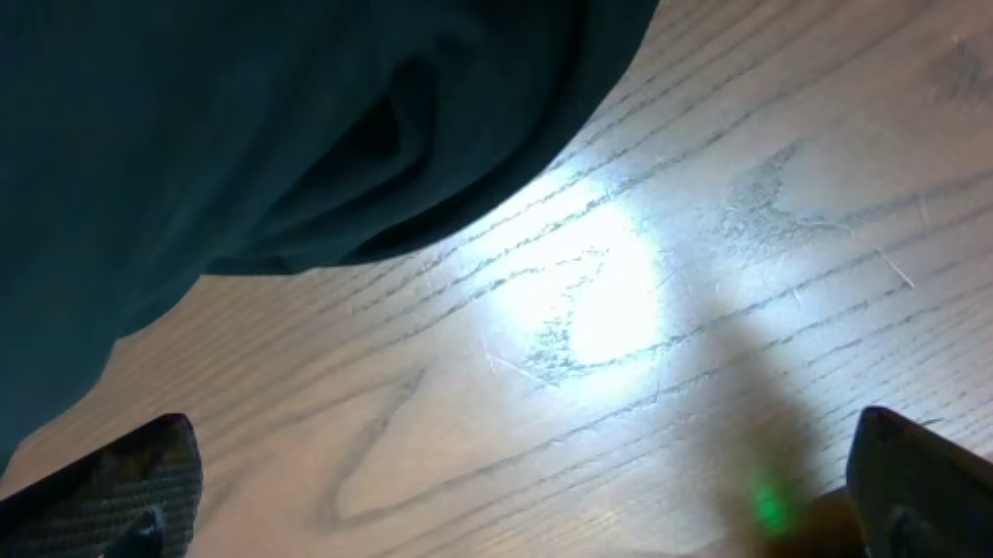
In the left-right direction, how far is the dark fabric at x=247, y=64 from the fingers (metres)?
0.08 m left, more or less.

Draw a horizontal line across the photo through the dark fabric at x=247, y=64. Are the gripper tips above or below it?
The gripper tips appear below the dark fabric at x=247, y=64 in the photo.

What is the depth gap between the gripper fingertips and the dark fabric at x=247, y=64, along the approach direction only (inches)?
About 5 in.

